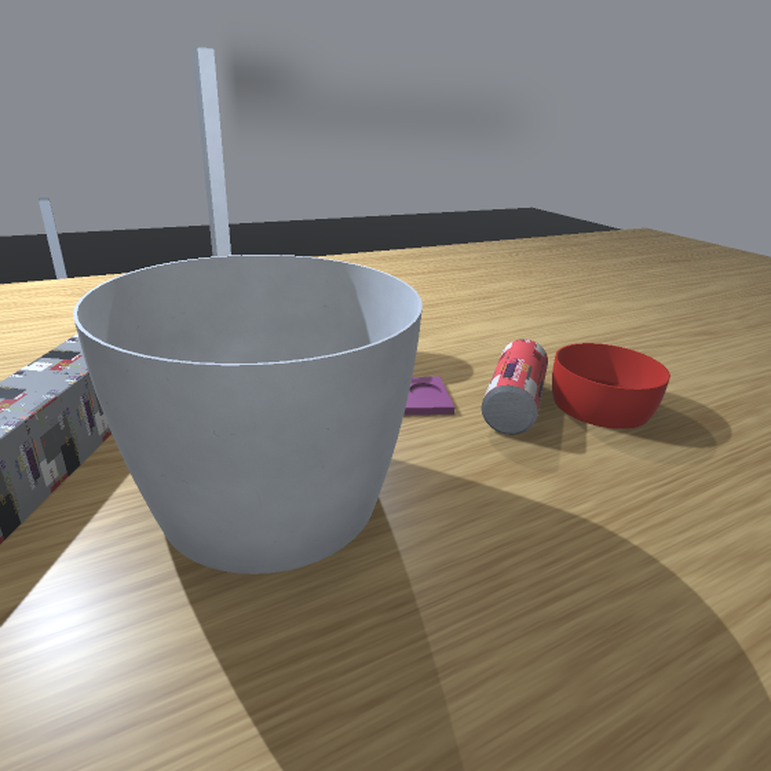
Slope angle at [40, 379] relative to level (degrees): 0
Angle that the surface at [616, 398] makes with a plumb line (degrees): 2
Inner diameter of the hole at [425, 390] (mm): 35
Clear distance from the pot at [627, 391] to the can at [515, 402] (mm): 7
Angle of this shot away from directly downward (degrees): 63
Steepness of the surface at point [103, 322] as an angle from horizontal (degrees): 87
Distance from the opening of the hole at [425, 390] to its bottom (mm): 4
